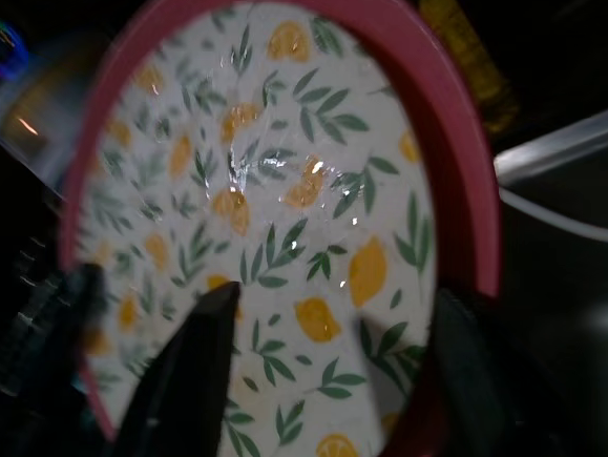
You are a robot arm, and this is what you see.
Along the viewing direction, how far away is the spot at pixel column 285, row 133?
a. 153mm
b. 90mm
a
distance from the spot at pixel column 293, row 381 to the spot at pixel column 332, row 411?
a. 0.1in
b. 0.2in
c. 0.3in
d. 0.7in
d
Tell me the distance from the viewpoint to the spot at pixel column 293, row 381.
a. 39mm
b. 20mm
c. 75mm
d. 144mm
d
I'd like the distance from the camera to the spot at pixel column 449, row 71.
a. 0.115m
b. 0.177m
a
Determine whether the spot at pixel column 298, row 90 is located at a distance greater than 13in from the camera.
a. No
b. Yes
a
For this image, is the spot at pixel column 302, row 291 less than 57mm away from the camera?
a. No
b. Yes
a
